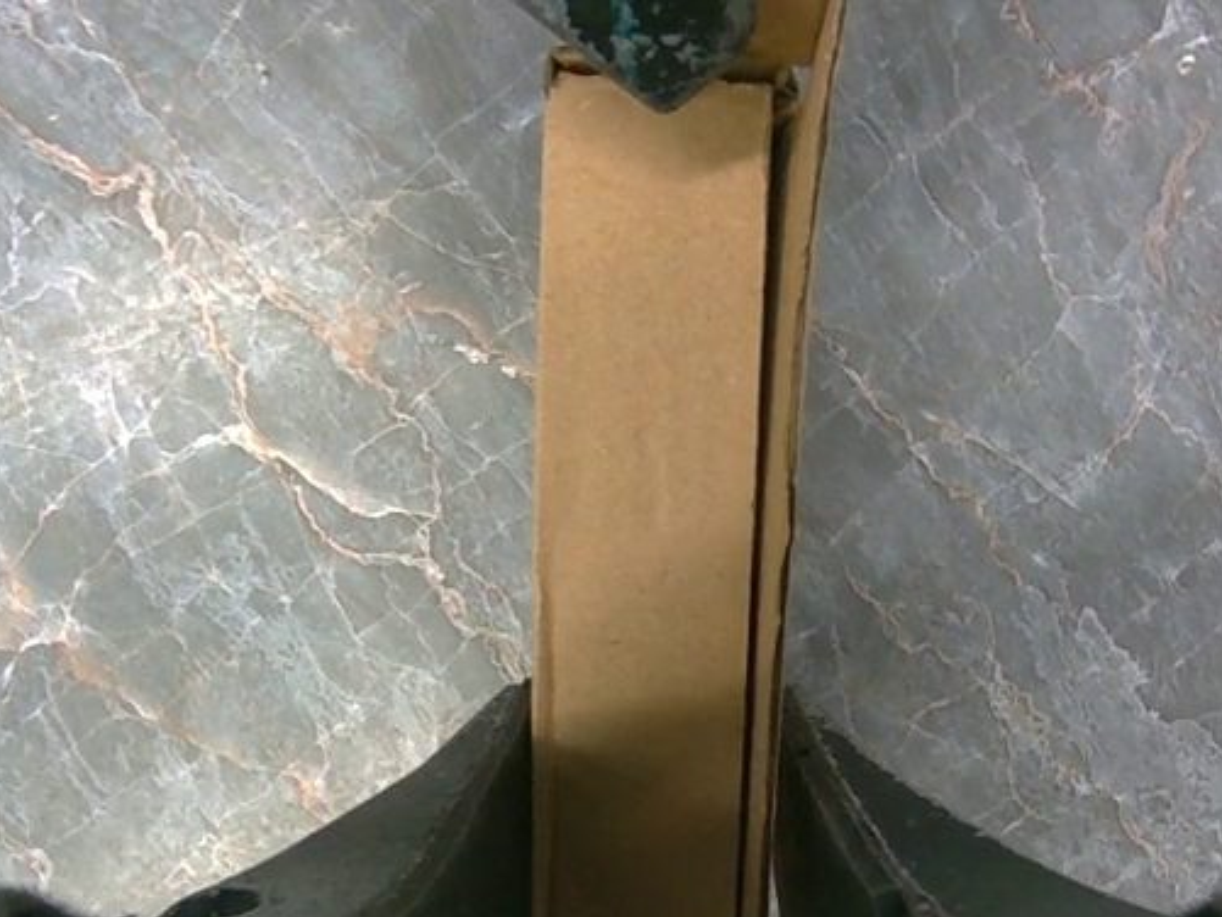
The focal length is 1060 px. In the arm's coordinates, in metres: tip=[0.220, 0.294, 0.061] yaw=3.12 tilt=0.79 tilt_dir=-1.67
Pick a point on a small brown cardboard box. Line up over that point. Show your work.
Small brown cardboard box: at (679, 196)
Where the gripper would land: (652, 706)
Error right in the picture: about 0.001 m
Error up in the picture: about 0.061 m
Picture right, in the arm's axes = (cos(yaw), sin(yaw)) = (cos(3.12), sin(3.12)) = (-1.000, 0.022)
Picture up, in the arm's axes = (-sin(yaw), cos(yaw)) = (-0.022, -1.000)
Move = error right * picture right + error up * picture up = 0.001 * (-1.000, 0.022) + 0.061 * (-0.022, -1.000) = (-0.002, -0.061) m
Target = tip + move = (0.220, 0.294) + (-0.002, -0.061) = (0.218, 0.233) m
Distance to move = sqrt((-0.002)^2 + (-0.061)^2) = 0.061 m
Lined up already (within 0.02 m)? 0.061 >= 0.02, so no
